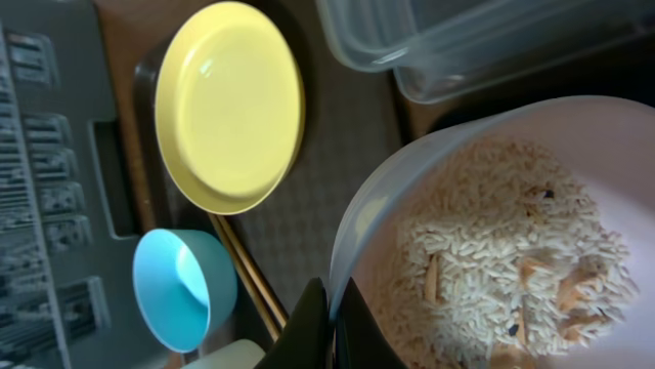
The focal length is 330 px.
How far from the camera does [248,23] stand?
0.911 feet

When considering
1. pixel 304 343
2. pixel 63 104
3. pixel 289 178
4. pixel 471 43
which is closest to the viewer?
pixel 304 343

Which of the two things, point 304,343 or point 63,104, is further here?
point 63,104

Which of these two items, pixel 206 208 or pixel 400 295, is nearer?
pixel 400 295

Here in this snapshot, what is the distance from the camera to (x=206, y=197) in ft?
1.07

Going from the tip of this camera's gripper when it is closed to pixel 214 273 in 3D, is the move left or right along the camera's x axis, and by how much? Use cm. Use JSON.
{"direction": "left", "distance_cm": 10.1}

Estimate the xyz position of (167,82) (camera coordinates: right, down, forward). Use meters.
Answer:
(-0.156, -0.100, 0.327)

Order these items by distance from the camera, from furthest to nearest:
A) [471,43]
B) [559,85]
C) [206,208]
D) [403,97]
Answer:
1. [206,208]
2. [403,97]
3. [471,43]
4. [559,85]

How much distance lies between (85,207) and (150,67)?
17.8cm

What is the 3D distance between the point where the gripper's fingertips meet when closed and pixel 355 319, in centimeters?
2.7

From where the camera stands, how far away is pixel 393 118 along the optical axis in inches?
9.19

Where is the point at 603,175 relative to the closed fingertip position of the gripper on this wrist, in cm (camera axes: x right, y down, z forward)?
(9.8, -3.7, 2.1)

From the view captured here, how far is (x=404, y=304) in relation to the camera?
0.13 m

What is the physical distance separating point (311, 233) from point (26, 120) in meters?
0.34

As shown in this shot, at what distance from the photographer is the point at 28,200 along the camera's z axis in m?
0.34

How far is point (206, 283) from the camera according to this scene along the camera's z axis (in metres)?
0.29

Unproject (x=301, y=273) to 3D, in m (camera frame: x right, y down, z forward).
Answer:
(-0.020, 0.079, 0.291)

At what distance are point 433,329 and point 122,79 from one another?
45.4cm

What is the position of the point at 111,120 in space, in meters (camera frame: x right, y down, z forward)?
(-0.272, -0.080, 0.420)

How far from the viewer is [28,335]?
555 millimetres

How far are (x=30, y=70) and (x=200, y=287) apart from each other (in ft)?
1.00

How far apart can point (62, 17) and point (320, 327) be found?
20.20 inches

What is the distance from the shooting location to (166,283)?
0.36 metres

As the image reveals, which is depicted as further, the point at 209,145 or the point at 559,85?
the point at 209,145

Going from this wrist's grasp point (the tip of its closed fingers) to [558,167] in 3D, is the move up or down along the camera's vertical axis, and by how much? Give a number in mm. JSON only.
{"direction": "up", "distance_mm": 40}

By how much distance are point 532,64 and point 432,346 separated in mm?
163

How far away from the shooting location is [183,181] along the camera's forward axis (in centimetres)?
33.5
